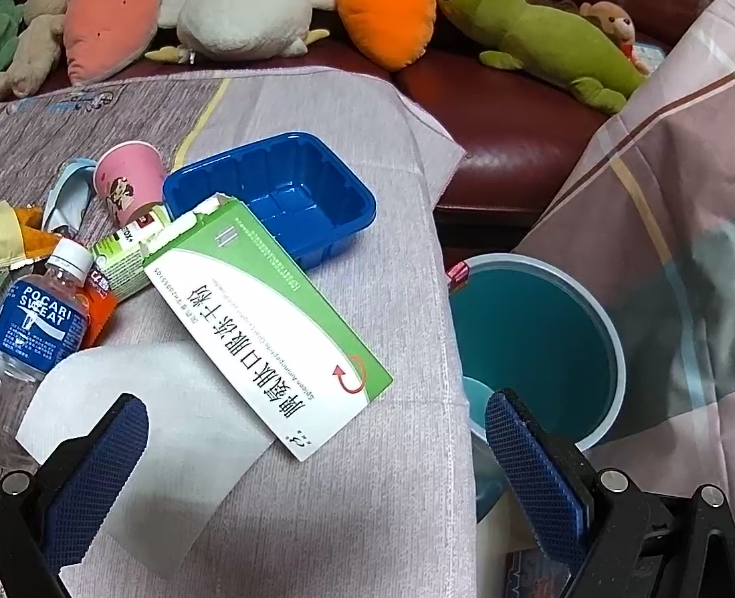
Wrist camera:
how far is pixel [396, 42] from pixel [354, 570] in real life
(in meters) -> 0.897 m.
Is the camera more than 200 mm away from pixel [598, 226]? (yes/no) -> Yes.
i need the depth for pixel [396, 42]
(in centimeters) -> 75.6 cm.
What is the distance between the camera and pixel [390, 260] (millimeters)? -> 336 mm.
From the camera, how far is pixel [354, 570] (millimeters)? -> 198 mm.
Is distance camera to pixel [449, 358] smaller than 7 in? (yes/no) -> No.
